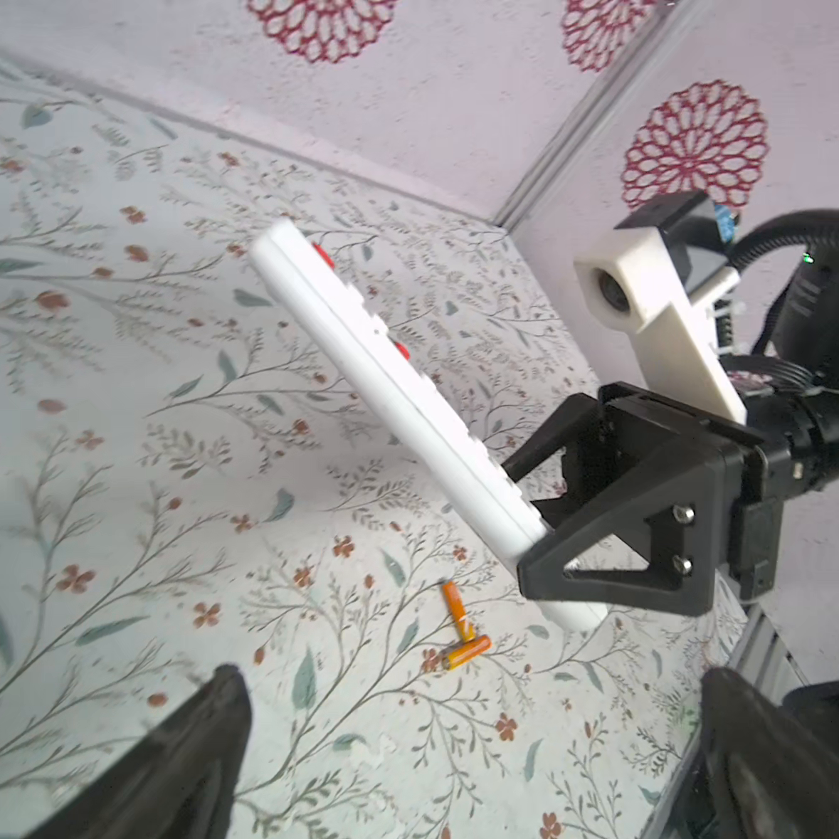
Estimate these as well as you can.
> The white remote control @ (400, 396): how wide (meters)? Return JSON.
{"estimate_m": 0.018}
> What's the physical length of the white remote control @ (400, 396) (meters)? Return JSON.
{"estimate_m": 0.125}
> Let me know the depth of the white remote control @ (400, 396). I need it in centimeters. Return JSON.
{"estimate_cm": 14.5}
